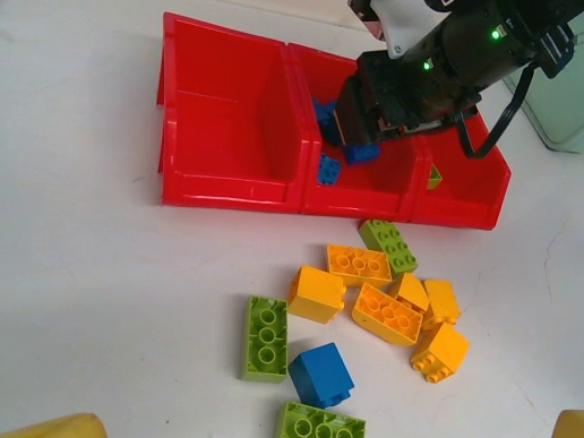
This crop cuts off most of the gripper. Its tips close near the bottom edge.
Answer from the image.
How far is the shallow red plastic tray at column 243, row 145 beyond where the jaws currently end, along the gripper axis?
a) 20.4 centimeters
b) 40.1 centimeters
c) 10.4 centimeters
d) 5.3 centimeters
b) 40.1 centimeters
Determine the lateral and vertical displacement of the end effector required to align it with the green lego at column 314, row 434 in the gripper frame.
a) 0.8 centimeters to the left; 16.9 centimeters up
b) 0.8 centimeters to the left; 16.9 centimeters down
b) 0.8 centimeters to the left; 16.9 centimeters down
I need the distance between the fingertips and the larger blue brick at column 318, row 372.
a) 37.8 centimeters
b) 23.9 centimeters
b) 23.9 centimeters
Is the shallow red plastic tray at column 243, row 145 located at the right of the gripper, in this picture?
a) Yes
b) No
b) No
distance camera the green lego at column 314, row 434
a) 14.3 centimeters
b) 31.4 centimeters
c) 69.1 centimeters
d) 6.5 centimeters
b) 31.4 centimeters
